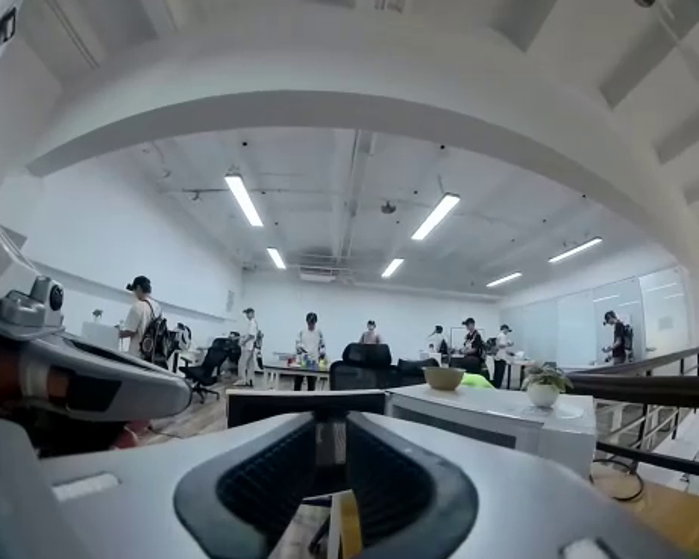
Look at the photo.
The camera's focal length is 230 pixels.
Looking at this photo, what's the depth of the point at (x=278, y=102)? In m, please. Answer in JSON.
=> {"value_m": 0.89}
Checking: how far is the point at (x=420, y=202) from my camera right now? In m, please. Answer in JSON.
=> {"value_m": 3.85}
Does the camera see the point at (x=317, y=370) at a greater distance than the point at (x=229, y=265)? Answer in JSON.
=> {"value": false}
